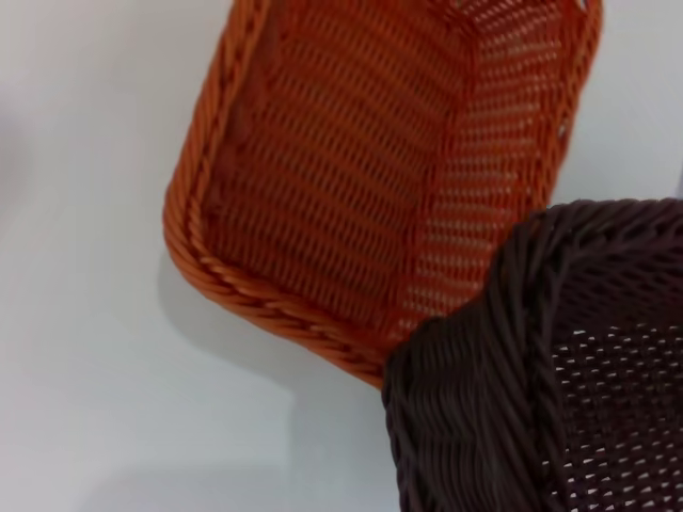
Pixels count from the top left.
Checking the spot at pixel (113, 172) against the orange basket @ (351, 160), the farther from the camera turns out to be the orange basket @ (351, 160).
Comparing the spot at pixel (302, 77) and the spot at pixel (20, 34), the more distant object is the spot at pixel (302, 77).
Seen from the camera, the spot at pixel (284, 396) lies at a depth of 373 mm.
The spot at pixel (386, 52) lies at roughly 416 mm from the camera.
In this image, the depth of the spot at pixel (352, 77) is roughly 402 mm.
